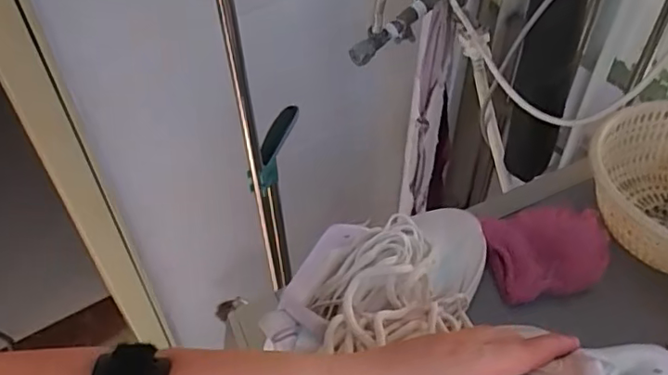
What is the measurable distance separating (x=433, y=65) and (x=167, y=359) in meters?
0.716

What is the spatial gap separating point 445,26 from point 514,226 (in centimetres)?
36.6

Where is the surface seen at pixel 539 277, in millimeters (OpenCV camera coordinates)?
(201, 87, 562)

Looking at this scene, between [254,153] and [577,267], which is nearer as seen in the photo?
[577,267]

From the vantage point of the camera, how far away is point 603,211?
1.865ft

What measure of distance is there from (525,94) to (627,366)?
1.278 ft

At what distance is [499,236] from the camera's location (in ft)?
1.974

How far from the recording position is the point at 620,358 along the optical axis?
365mm

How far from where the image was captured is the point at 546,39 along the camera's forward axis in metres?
0.657

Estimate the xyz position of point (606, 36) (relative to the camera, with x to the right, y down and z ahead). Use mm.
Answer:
(292, -162, 616)

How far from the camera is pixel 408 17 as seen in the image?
0.830 meters

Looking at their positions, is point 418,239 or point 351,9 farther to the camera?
point 351,9

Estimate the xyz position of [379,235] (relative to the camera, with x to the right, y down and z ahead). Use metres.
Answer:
(0.041, 0.043, 0.513)

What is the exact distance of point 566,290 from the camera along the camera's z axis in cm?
56.3

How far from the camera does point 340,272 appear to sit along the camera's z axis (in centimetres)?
50.7

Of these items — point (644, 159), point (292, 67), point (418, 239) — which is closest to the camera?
point (418, 239)

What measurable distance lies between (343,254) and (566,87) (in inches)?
13.70

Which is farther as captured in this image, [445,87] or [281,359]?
[445,87]

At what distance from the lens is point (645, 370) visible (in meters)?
0.366

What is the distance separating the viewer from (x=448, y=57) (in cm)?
87.8

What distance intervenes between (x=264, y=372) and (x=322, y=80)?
0.833m

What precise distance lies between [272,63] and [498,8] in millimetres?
453

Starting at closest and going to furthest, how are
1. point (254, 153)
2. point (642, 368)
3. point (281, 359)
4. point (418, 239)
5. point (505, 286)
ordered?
point (281, 359) → point (642, 368) → point (418, 239) → point (505, 286) → point (254, 153)
